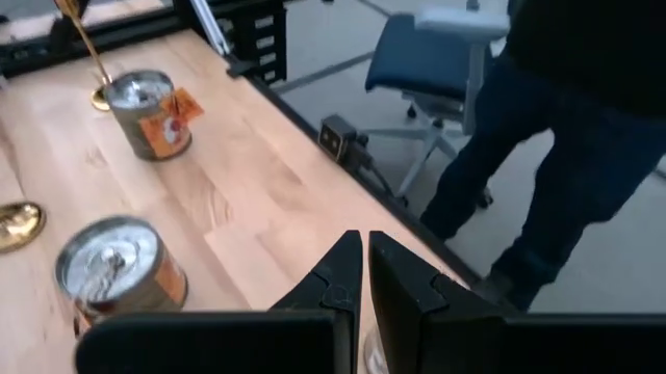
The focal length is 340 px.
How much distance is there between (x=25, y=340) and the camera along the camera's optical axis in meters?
0.306

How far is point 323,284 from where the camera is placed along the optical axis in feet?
0.228

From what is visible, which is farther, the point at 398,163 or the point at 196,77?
the point at 398,163

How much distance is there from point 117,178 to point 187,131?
106 mm

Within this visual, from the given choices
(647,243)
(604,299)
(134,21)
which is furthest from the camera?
(647,243)

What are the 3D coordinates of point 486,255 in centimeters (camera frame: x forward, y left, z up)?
(135.8, -61.0, -26.1)

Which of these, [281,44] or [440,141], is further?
[440,141]

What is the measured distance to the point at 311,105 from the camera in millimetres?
1853

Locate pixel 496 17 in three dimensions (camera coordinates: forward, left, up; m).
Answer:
(0.858, -0.414, 0.447)

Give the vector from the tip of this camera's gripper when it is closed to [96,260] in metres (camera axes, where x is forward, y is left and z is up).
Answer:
(0.154, 0.199, -0.036)

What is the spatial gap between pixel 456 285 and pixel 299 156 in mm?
420

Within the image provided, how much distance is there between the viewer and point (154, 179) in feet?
1.409

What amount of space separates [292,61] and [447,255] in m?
1.956

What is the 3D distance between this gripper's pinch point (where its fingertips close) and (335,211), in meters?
0.314

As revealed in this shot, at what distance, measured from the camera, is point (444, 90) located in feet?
3.579

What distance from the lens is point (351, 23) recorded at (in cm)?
247.6

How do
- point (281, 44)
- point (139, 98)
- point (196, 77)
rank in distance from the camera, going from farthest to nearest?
point (281, 44)
point (196, 77)
point (139, 98)

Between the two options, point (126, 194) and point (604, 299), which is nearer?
point (126, 194)

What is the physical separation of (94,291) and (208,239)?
139 mm

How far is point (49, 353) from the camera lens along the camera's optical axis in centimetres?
30.1

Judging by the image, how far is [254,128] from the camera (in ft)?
1.647

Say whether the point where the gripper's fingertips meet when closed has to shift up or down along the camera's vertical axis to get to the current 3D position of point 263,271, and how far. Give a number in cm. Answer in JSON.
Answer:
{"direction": "down", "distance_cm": 6.9}

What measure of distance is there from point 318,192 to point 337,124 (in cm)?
9.3

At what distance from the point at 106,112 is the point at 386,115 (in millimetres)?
1503

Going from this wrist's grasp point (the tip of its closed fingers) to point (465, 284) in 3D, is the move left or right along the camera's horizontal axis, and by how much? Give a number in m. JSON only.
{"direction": "right", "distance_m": 0.136}

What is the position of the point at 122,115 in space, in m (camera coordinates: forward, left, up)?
(0.389, 0.249, 0.087)

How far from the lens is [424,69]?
1130 mm
